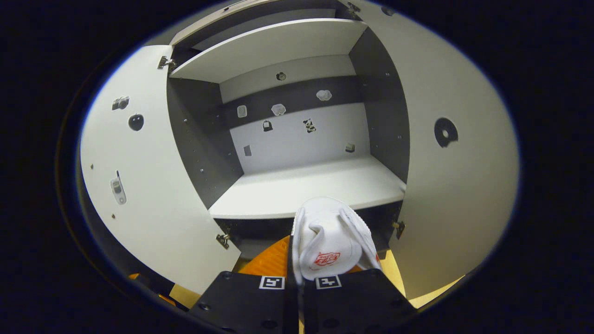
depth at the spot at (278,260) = 0.090 m
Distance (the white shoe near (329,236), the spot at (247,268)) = 0.078 m
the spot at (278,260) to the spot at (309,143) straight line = 0.448 m
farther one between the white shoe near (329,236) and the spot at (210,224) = The spot at (210,224)
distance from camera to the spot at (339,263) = 0.085 m
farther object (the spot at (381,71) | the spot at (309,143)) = The spot at (309,143)
